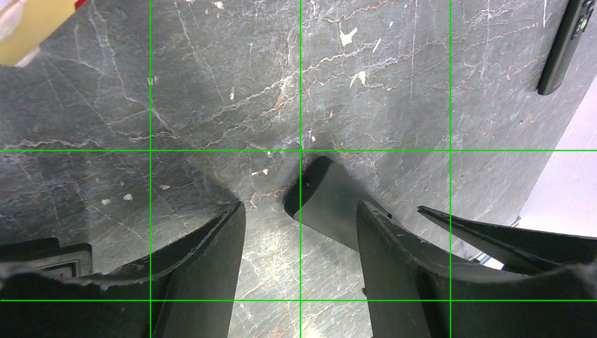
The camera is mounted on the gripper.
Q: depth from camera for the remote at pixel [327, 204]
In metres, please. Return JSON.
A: {"result_m": 0.172}
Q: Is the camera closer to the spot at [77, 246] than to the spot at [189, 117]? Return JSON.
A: {"result": true}
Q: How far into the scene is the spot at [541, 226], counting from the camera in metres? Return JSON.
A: {"result_m": 0.652}
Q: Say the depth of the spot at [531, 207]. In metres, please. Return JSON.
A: {"result_m": 0.654}
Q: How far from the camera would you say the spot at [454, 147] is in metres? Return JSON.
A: {"result_m": 0.278}
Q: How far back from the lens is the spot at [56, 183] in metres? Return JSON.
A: {"result_m": 0.098}
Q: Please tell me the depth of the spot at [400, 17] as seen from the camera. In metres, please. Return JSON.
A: {"result_m": 0.160}
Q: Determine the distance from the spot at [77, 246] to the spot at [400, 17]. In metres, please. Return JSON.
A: {"result_m": 0.173}
